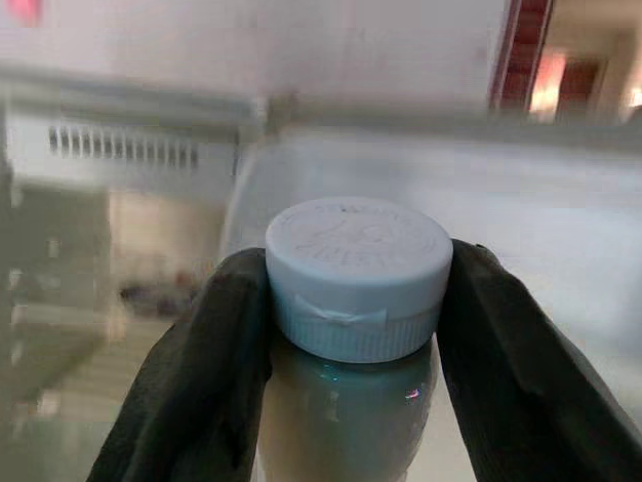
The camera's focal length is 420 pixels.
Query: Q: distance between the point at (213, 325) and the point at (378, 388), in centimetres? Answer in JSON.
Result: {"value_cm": 3.4}
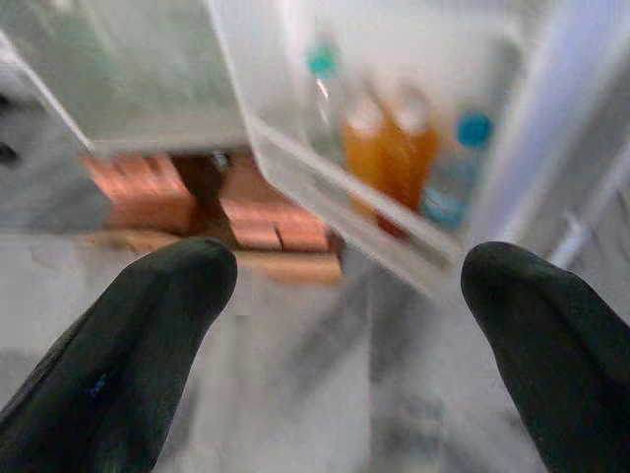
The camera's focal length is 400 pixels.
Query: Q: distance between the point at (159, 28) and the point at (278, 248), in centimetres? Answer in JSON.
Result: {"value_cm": 43.7}
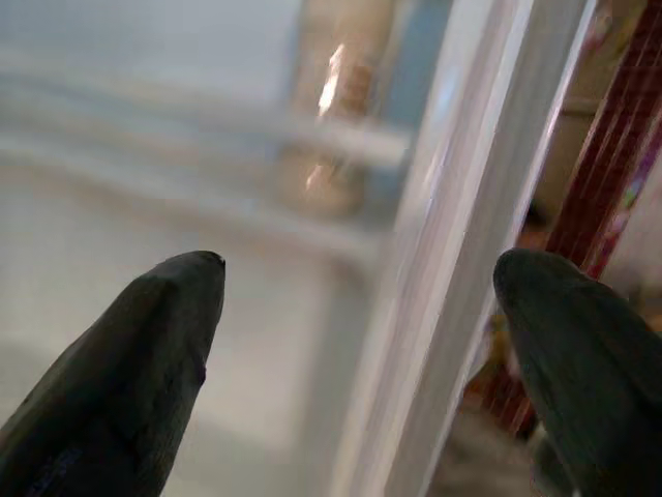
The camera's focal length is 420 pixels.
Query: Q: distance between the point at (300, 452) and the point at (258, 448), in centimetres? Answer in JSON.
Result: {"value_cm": 3.1}
